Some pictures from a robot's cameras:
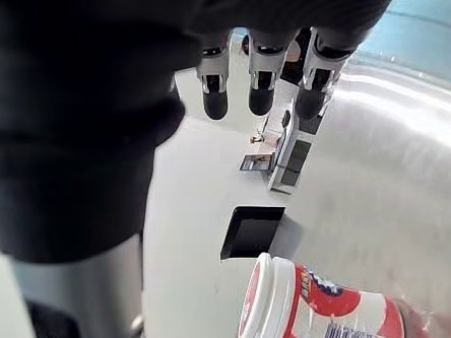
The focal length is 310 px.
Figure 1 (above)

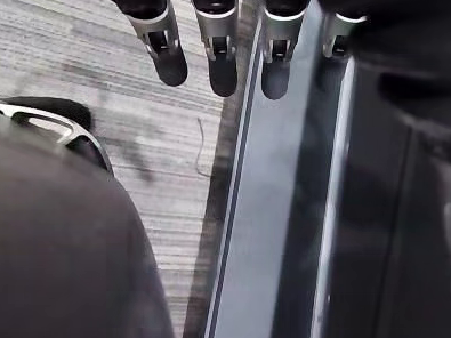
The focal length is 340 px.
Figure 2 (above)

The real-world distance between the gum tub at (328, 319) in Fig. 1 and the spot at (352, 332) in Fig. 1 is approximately 0.018m.
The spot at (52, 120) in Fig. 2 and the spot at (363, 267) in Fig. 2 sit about 0.551m from each other.
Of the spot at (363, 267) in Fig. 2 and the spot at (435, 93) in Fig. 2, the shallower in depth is the spot at (435, 93) in Fig. 2.
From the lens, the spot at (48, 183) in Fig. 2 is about 0.132m away.
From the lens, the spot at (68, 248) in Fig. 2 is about 0.099m away.
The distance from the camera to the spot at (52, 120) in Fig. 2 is 0.228m.
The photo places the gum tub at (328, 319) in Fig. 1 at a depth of 0.196m.
